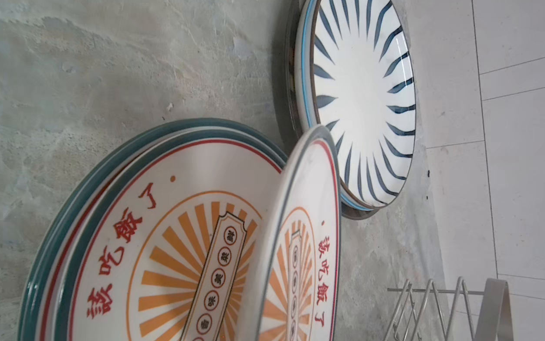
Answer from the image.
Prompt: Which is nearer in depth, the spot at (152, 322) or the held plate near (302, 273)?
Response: spot at (152, 322)

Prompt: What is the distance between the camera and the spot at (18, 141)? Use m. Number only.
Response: 0.111

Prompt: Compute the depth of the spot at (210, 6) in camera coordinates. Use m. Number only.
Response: 0.198

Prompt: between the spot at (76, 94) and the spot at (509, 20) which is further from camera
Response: spot at (509, 20)

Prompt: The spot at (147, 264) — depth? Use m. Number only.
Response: 0.130

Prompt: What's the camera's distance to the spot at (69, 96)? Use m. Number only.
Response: 0.128

